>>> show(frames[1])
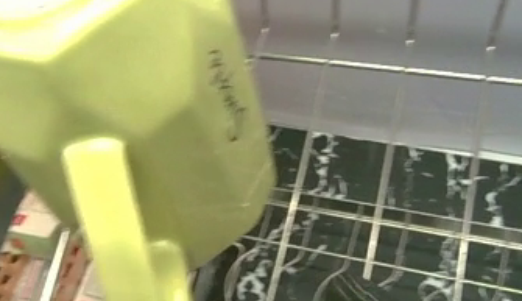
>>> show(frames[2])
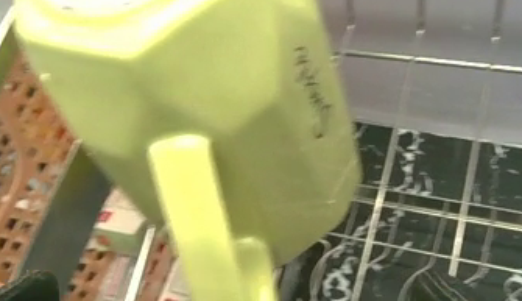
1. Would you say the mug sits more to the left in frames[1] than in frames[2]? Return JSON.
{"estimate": "yes"}
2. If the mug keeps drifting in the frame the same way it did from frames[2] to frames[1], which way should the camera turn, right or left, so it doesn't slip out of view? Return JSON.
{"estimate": "left"}
